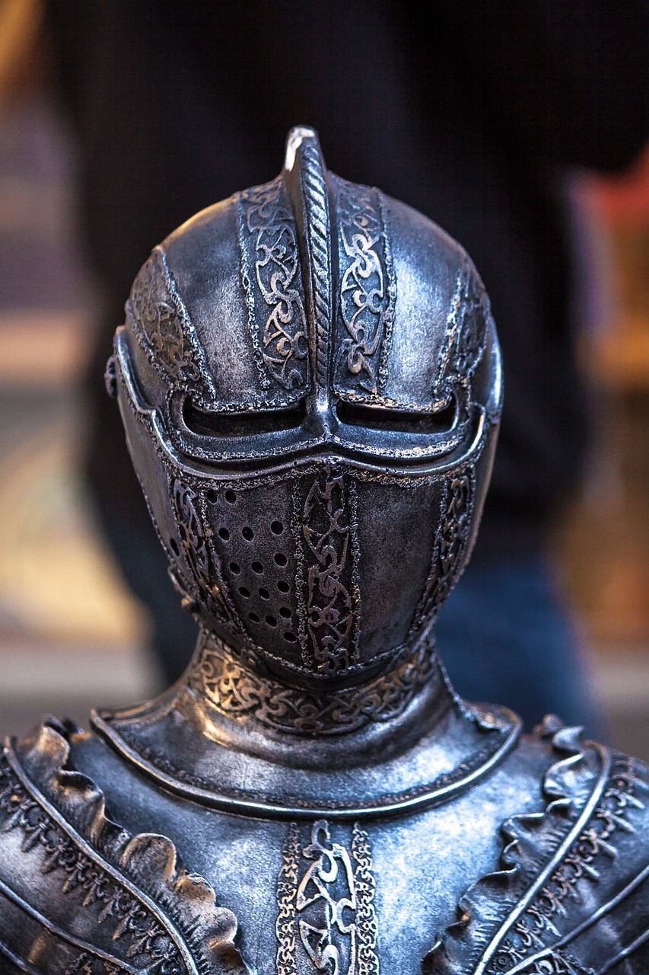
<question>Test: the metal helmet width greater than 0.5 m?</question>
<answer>No</answer>
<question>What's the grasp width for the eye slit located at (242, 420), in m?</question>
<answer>Approximately 0.066 m</answer>
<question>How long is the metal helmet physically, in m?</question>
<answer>Approximately 0.308 m</answer>
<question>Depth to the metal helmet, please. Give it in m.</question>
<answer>Approximately 1.079 m</answer>
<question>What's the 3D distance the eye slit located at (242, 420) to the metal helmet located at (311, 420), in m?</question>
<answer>Approximately 0.044 m</answer>
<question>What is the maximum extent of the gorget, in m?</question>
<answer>Approximately 0.245 m</answer>
